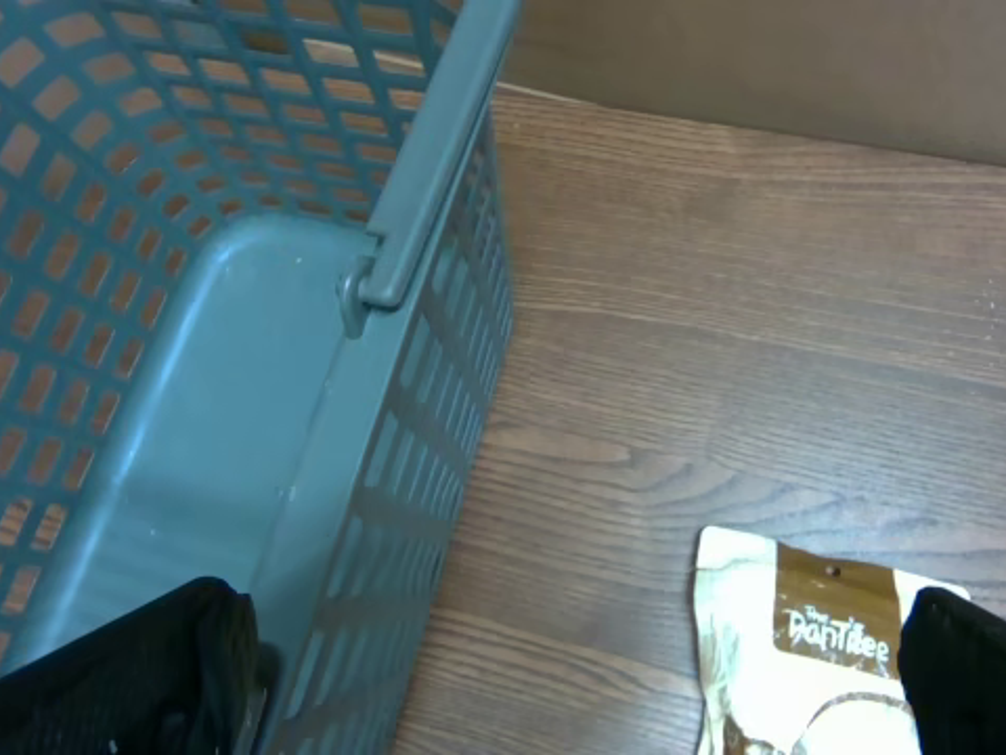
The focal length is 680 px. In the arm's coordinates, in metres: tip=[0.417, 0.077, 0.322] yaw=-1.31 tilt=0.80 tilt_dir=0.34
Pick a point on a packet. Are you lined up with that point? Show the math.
Packet: pixel (799, 611)
Where the gripper would land if it went straight down: (604, 621)
Offset right in the image ~ 0.107 m
Offset up in the image ~ 0.006 m
Image right, in the arm's axes = (cos(yaw), sin(yaw)) = (cos(-1.31), sin(-1.31)) = (0.258, -0.966)
Image up, in the arm's axes = (-sin(yaw), cos(yaw)) = (0.966, 0.258)
Move = offset right * image right + offset up * image up = 0.107 * (0.258, -0.966) + 0.006 * (0.966, 0.258) = (0.033, -0.102) m
Goal = tip + move = (0.417, 0.077) + (0.033, -0.102) = (0.450, -0.025) m
Length of the move = sqrt(0.033**2 + (-0.102)**2) = 0.107 m
Lined up (within 0.02 m)? 0.107 >= 0.02, so no
